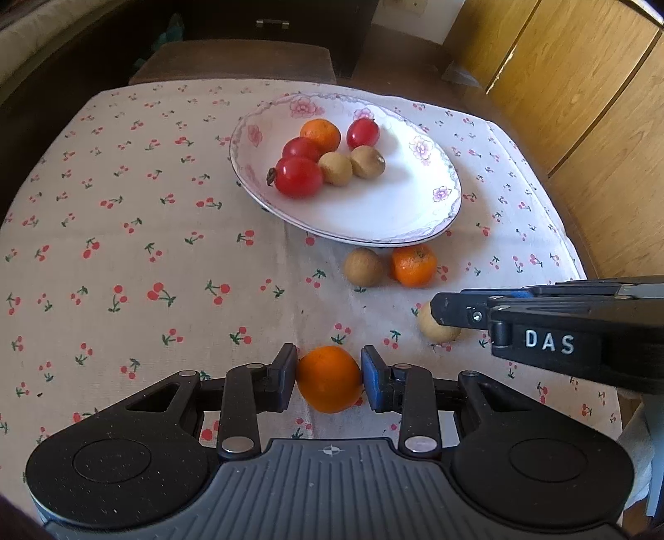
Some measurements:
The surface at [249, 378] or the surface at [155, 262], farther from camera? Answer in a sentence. It's the surface at [155, 262].
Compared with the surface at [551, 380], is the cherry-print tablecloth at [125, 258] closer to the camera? Yes
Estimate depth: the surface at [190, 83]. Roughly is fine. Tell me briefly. 0.28 metres from the camera.
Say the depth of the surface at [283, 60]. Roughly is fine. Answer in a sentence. The camera is 0.35 metres from the surface at [283, 60].
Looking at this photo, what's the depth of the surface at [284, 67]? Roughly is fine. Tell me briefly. About 0.34 metres from the camera.
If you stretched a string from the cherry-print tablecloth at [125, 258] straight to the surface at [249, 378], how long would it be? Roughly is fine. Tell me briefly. Best guess: 0.14 metres.
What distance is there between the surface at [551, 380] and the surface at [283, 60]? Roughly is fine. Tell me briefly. Best guess: 0.48 metres.
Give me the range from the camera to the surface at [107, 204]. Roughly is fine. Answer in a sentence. It's about 0.19 metres away.
